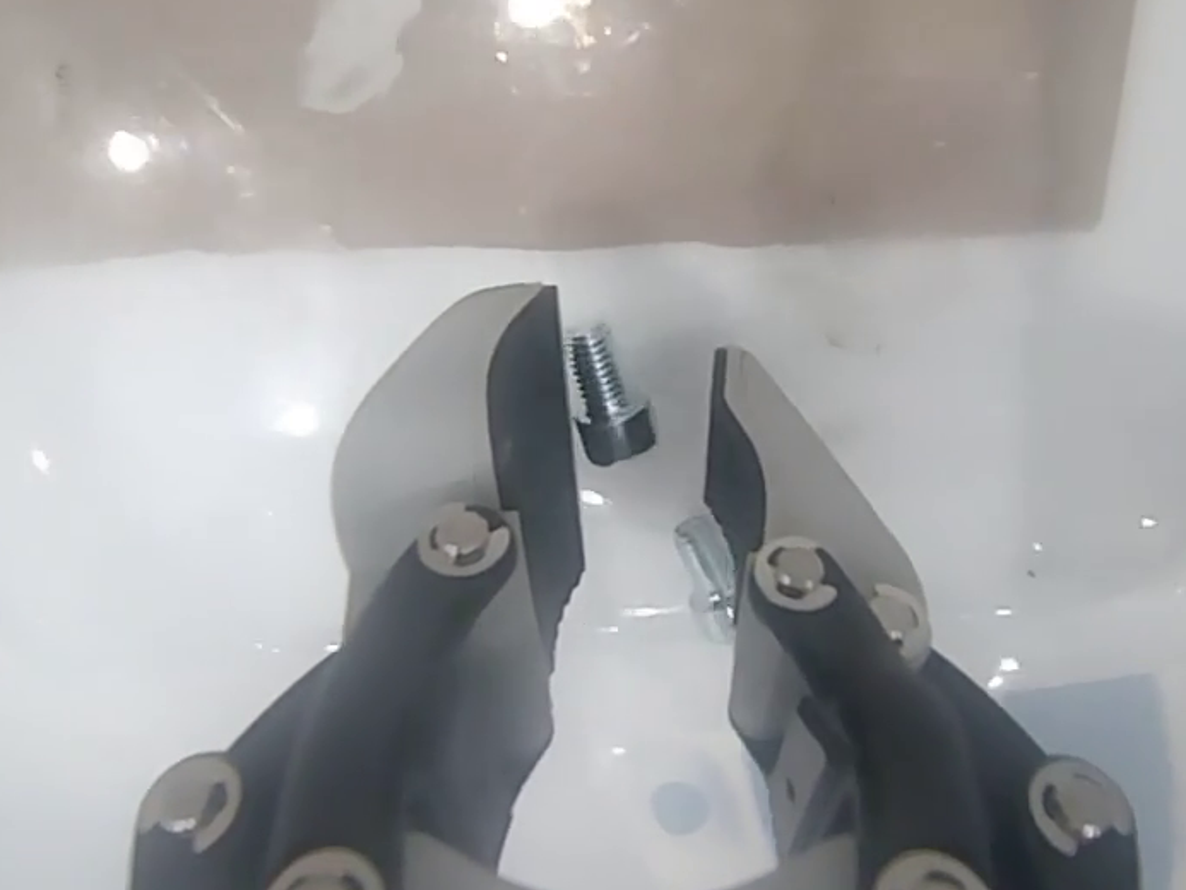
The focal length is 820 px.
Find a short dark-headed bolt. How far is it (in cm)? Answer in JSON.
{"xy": [613, 401], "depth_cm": 12.7}
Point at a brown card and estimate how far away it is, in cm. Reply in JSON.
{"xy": [468, 2], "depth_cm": 11.3}
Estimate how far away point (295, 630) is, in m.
0.18
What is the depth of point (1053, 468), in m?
0.13
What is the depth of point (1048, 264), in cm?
11.9
